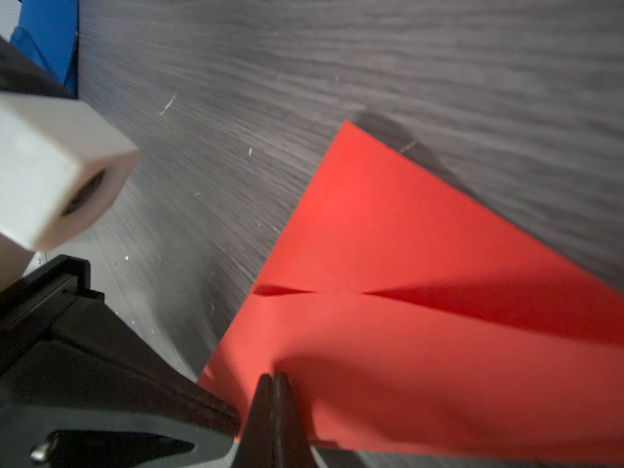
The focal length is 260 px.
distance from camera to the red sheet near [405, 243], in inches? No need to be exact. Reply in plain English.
The range from the camera to the red sheet near [405, 243] is 3 in.
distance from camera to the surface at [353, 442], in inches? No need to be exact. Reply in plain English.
The range from the camera to the surface at [353, 442] is 3 in.
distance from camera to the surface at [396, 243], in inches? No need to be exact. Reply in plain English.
The range from the camera to the surface at [396, 243] is 3 in.
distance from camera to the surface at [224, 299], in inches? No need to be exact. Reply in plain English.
The range from the camera to the surface at [224, 299] is 5 in.
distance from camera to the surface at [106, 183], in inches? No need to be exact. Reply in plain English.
The range from the camera to the surface at [106, 183] is 3 in.
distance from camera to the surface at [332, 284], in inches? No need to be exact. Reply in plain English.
The range from the camera to the surface at [332, 284] is 3 in.
